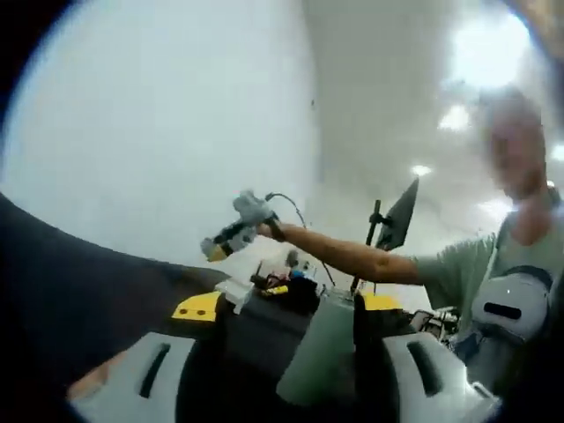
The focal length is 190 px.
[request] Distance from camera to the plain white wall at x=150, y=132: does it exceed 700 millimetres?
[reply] Nope.
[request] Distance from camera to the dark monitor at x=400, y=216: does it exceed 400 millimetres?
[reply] Yep.
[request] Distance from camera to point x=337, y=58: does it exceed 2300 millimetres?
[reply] Nope.
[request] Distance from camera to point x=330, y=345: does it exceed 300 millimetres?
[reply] Nope.
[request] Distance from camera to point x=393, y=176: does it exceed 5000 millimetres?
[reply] Nope.
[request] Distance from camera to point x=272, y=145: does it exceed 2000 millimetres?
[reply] Nope.
